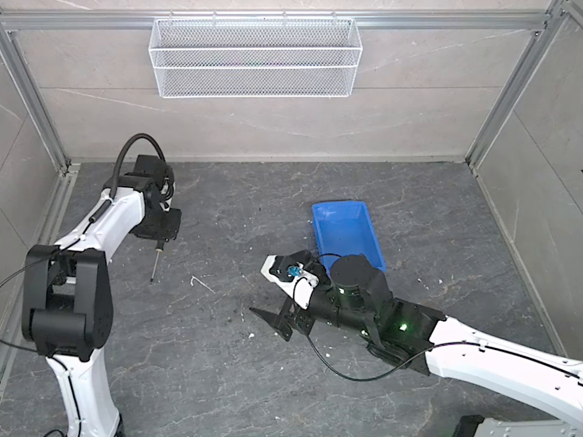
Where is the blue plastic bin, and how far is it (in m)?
(346, 229), 1.076 m
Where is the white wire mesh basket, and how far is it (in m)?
(284, 63), 0.901 m
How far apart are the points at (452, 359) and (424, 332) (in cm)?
4.5
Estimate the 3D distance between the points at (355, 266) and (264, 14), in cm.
59.8
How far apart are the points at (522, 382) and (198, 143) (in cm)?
95.1
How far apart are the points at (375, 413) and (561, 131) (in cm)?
72.4
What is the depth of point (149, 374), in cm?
86.0
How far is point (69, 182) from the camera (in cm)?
121.2
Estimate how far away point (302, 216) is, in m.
1.115
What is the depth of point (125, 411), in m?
0.815
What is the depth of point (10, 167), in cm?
101.8
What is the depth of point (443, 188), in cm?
117.9
